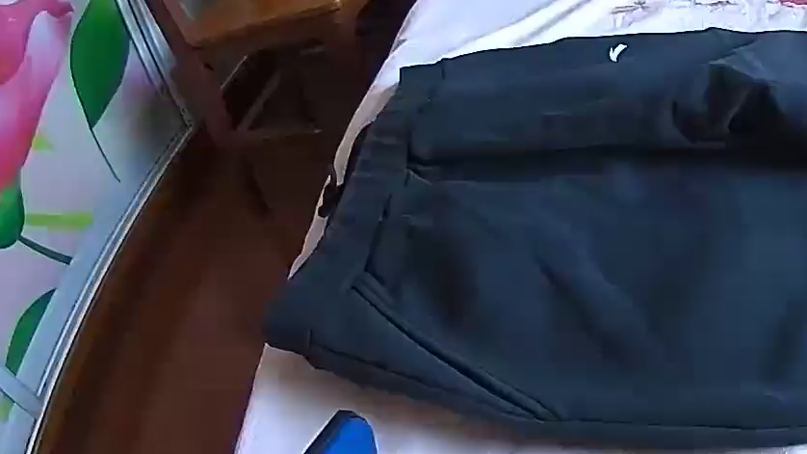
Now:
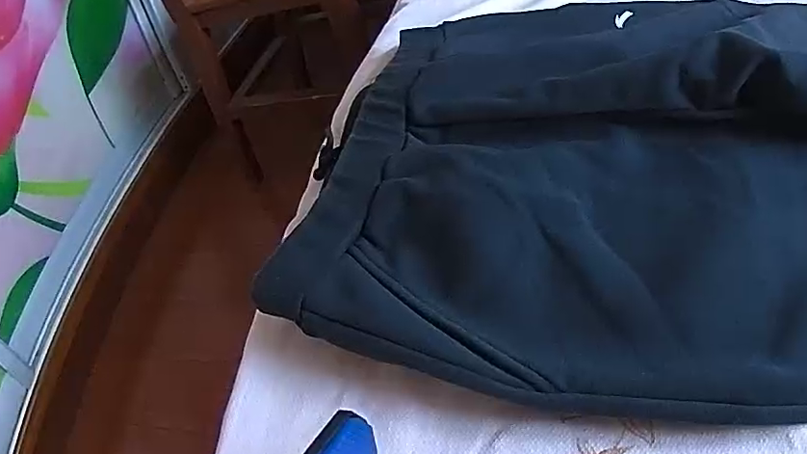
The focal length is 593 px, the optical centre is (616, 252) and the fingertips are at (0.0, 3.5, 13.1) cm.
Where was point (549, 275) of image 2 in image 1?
[548, 306]
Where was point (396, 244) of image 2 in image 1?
[399, 279]
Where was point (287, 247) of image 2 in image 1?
[294, 282]
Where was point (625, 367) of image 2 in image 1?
[624, 395]
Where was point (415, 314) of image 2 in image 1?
[420, 347]
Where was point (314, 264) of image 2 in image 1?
[320, 299]
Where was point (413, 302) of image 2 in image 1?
[417, 336]
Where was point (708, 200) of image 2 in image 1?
[702, 229]
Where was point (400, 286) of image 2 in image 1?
[404, 320]
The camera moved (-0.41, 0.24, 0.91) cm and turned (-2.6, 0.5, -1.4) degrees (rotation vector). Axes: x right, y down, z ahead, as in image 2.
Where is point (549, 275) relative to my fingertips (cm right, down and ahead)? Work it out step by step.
Match in image 1: (548, 306)
Lens distortion: small
Corrected for the turn = (548, 306) rotated by (2.6, -0.5, 1.4) degrees = (542, 277)
Parallax in x = 542 - 549 = -7 px, too small to triangulate
Estimated depth ≈ 28.8 cm
Right of the camera = (x - centre x) × depth / focal length = (549 - 616) × 28.8 / 593 = -3.3 cm
Down from the camera = (y - centre y) × depth / focal length = (275 - 252) × 28.8 / 593 = 1.1 cm
Offset = (right, down, depth) - fingertips = (-3.3, 1.1, 28.8) - (0.0, 3.5, 13.1) = (-3.3, -2.4, 15.7) cm
Between the fingers? no
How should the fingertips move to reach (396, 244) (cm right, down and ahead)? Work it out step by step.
Match in image 1: (399, 279)
Lens distortion: small
Corrected for the turn = (399, 279) rotated by (2.6, -0.5, 1.4) degrees = (393, 247)
Parallax in x = 393 - 396 = -3 px, too small to triangulate
Estimated depth ≈ 29.1 cm
Right of the camera ≈ -11.3 cm
Down from the camera ≈ -0.4 cm
Offset = (right, down, depth) - fingertips = (-11.3, -0.4, 29.1) - (0.0, 3.5, 13.1) = (-11.3, -3.9, 16.0) cm
Between the fingers? no
